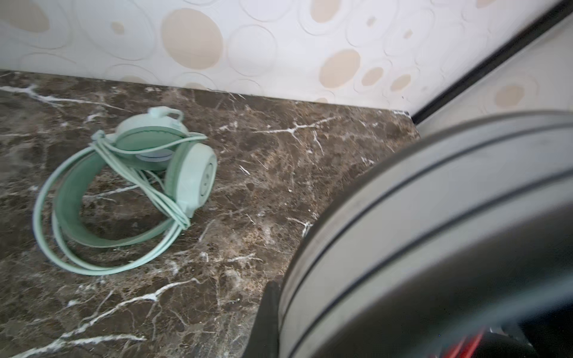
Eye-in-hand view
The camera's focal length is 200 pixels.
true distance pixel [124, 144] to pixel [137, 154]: 0.019 metres
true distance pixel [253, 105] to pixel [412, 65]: 0.440 metres
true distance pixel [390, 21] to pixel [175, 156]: 0.484 metres
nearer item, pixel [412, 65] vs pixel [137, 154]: Pixel [137, 154]
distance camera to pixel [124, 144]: 0.271 metres
